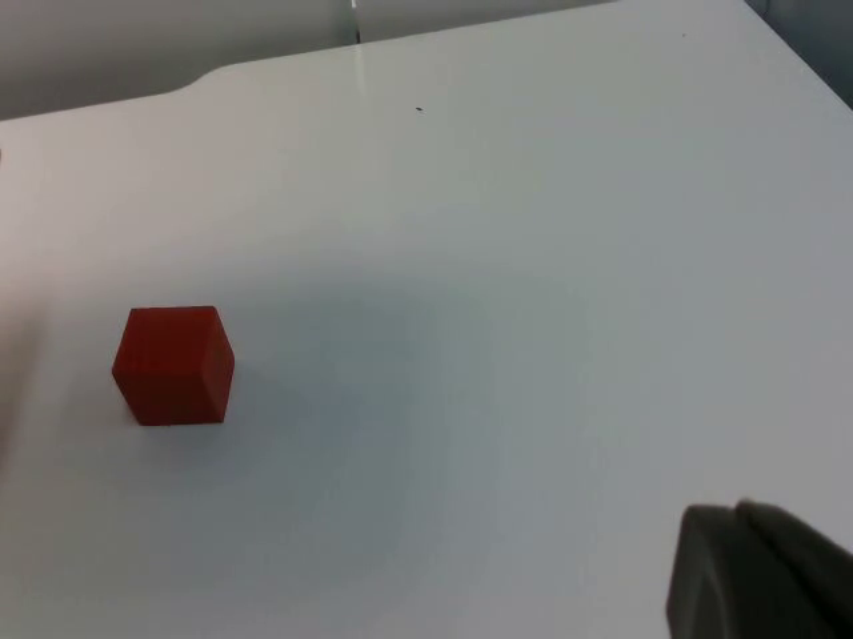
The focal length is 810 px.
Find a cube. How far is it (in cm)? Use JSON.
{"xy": [173, 365], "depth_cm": 44.6}
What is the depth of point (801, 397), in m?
0.48
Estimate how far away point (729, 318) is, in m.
0.52
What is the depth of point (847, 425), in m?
0.46
